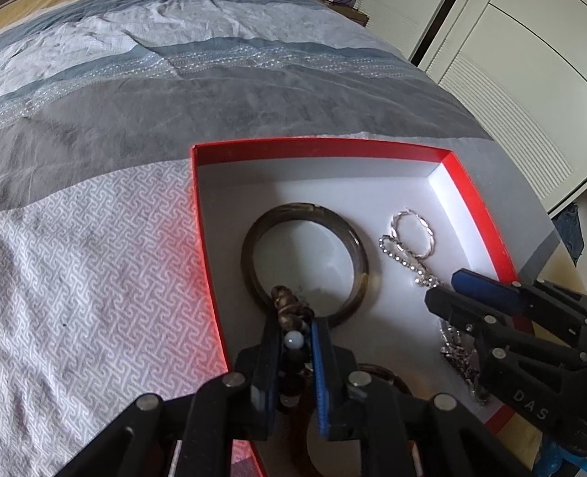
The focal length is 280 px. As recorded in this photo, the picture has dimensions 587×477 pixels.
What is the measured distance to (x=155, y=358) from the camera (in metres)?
0.11

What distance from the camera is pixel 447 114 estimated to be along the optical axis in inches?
14.01

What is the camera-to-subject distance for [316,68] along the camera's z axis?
317mm

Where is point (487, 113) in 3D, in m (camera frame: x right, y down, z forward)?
(0.781, -0.518, 0.853)

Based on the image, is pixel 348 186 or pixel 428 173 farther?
pixel 428 173

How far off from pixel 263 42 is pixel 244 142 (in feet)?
0.99

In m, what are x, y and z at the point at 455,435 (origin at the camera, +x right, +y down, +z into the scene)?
(0.040, 0.047, 0.047)

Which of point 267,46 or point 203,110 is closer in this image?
point 203,110

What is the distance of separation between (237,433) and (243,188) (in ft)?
0.45

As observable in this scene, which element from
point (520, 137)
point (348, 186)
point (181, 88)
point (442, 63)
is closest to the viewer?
point (348, 186)

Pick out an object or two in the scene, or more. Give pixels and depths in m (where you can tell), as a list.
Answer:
- box [466, 182]: 0.196 m
- striped bed [94, 228]: 0.138 m
- dark beaded bracelet [289, 304]

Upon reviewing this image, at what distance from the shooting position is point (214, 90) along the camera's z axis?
0.23m

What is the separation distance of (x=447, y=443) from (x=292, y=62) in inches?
15.00

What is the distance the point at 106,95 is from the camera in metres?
0.20

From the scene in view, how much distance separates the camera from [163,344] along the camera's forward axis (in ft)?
0.39

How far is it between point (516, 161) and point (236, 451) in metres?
1.21

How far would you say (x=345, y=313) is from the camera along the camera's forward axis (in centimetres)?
14.5

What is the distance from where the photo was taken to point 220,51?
29.0 cm
